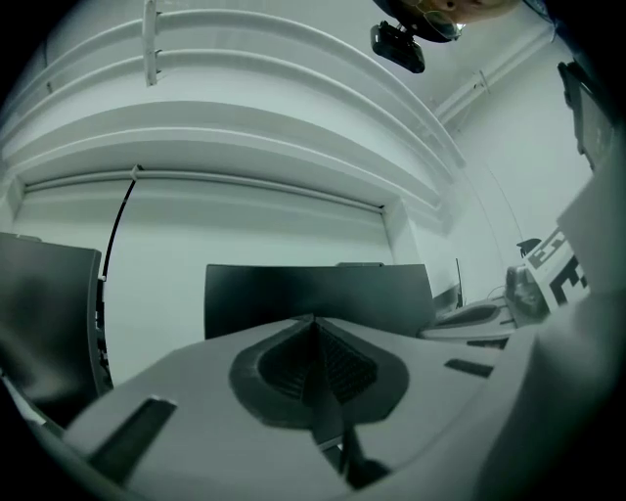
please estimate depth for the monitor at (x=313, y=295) 209 millimeters.
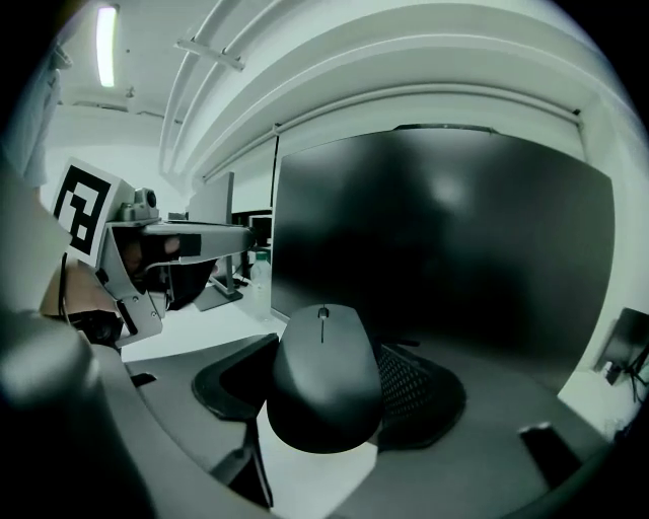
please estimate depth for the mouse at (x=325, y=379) 60 millimeters.
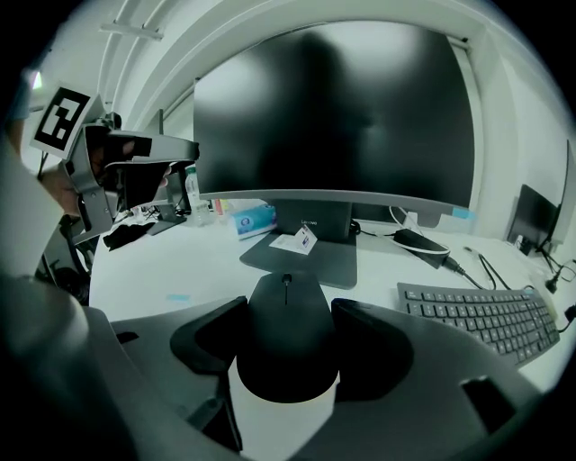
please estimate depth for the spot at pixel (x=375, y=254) 245 millimeters.
